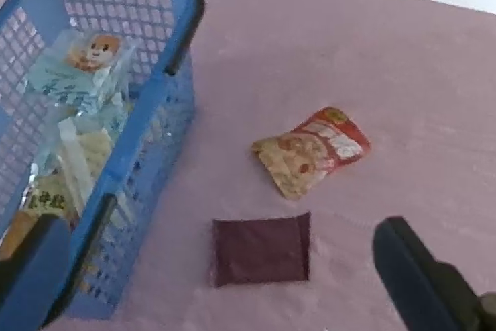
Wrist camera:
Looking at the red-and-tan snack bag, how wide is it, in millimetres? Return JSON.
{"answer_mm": 48}
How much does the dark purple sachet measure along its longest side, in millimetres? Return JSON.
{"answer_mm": 70}
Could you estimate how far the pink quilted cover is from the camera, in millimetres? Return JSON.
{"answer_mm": 317}
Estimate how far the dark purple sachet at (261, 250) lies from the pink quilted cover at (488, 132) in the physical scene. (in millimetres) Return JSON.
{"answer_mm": 232}
